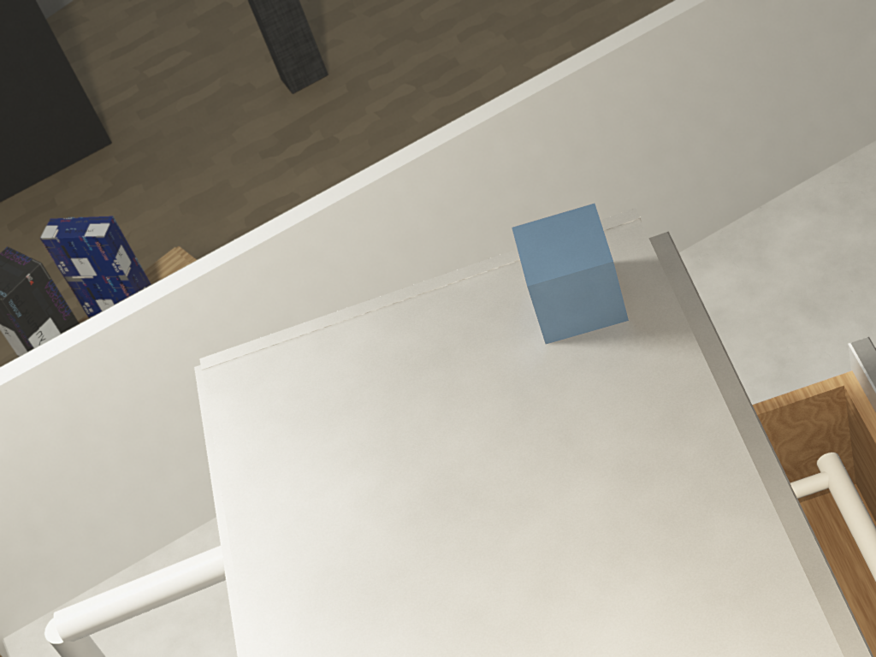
Question: Judge whether pixel column 571, row 8 lies more than 5.7 metres away from the camera.
Answer: no

Question: Seen from the camera, which is farther off, the cube at column 570, row 274 or pixel column 287, row 319?
Answer: pixel column 287, row 319

Question: How far off is pixel column 507, row 217 from whoever took this picture?
Answer: 1.54 metres

Question: What's the range from the camera to pixel column 334, row 340?
Answer: 0.80 metres

Question: camera to pixel column 28, row 648 distance pls
Answer: 1.55 metres

Question: Pixel column 261, row 335 — depth?
Answer: 1.49 metres

